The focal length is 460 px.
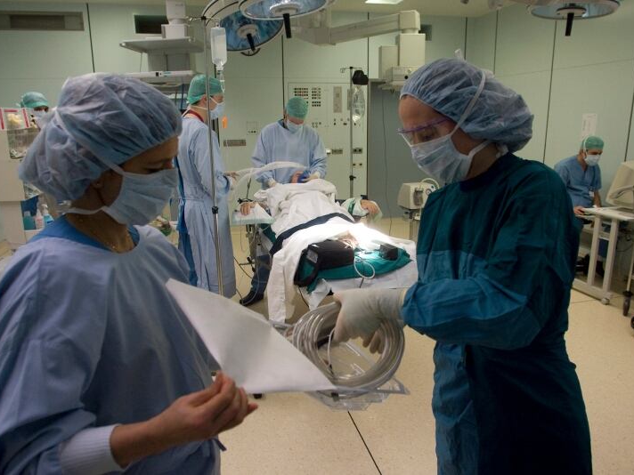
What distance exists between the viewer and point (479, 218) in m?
1.09

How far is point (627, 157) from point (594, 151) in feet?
1.44

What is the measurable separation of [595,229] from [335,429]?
300cm

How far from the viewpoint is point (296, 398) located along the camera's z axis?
2699 millimetres

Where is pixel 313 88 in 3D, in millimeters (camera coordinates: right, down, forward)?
(-44, -1995, 6145)

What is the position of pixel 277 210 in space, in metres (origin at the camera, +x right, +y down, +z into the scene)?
(-0.30, -0.21, 3.49)

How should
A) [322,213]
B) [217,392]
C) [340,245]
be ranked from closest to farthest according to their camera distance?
[217,392]
[340,245]
[322,213]

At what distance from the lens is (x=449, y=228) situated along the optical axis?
1.16m

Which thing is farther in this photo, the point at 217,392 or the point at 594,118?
the point at 594,118

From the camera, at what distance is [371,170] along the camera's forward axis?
22.2 ft

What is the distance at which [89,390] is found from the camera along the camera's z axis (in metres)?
0.81

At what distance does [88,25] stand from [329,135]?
3.25 metres

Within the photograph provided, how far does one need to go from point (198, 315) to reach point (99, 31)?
19.5 ft

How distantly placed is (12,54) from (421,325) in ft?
20.7

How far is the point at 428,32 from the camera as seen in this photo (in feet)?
20.8

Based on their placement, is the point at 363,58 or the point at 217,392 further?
the point at 363,58

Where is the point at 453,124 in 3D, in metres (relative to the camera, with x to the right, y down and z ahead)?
(0.34, -0.28, 1.14)

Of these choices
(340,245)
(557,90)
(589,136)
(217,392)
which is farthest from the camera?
(557,90)

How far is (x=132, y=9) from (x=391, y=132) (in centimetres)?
376

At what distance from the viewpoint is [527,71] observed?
570 centimetres

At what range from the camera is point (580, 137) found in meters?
5.06

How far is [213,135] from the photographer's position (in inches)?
109

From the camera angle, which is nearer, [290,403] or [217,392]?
[217,392]
